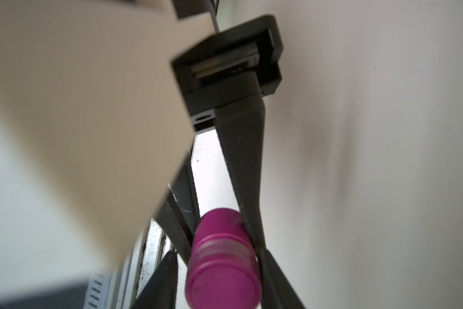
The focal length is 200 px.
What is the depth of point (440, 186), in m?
0.213
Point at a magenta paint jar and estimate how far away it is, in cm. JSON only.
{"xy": [224, 289], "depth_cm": 8.3}
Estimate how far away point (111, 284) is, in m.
0.300
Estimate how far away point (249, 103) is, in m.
0.080
